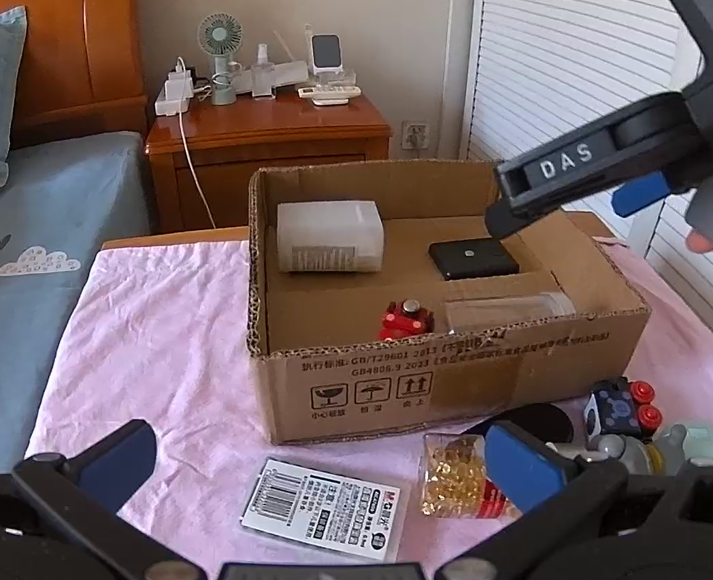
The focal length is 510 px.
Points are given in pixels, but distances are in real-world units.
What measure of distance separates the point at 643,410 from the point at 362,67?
3.871 ft

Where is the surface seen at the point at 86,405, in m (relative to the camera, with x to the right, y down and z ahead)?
(-0.184, 0.079, 0.306)

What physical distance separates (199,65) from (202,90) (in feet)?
0.491

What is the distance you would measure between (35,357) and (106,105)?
2.323 feet

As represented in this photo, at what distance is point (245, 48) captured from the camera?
3.709ft

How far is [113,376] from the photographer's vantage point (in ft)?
1.079

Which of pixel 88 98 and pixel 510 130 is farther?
pixel 510 130

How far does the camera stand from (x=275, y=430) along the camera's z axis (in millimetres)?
279

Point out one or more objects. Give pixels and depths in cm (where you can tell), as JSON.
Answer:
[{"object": "barcode card", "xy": [324, 510], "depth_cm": 24.9}, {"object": "clear plastic case", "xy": [507, 309]}, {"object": "black flat box", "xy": [473, 260], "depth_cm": 41.8}, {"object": "wooden nightstand", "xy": [269, 134], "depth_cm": 90.6}, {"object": "open cardboard box", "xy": [463, 386], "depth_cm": 28.6}, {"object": "black disc", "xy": [538, 420]}]

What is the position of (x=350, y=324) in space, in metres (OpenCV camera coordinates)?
(-0.004, 0.024, 0.362)

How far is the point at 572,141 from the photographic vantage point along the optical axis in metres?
0.167

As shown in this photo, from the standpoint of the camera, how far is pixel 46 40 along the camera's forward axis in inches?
33.15

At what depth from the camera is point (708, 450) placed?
0.851ft

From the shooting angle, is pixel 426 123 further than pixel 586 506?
Yes

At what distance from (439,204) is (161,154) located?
604 mm

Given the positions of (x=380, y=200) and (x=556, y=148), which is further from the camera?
(x=380, y=200)

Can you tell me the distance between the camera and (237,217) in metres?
0.990

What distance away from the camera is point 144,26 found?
102.4 centimetres
